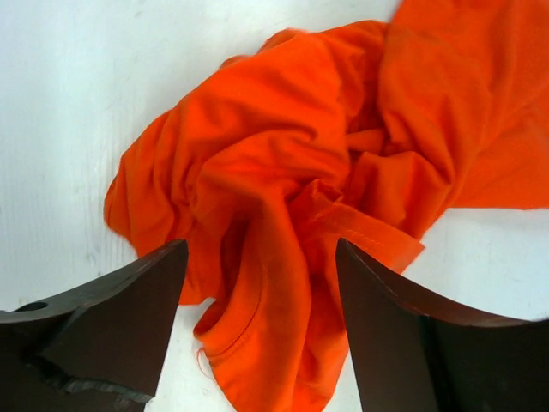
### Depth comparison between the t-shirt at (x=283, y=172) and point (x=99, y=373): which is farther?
t-shirt at (x=283, y=172)

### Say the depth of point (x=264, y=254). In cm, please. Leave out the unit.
20.8

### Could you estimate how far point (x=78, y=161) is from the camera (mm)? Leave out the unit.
239

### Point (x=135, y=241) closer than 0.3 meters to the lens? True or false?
true

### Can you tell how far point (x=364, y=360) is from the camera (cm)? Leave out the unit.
10.4

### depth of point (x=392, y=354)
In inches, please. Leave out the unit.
3.2

